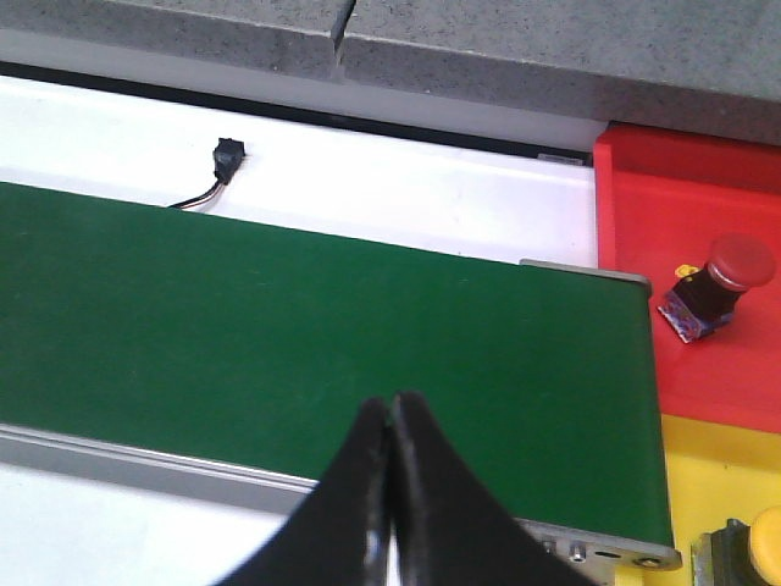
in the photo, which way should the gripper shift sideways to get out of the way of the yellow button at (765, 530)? left
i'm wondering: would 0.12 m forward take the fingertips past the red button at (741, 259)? No.
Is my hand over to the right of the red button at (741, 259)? No.
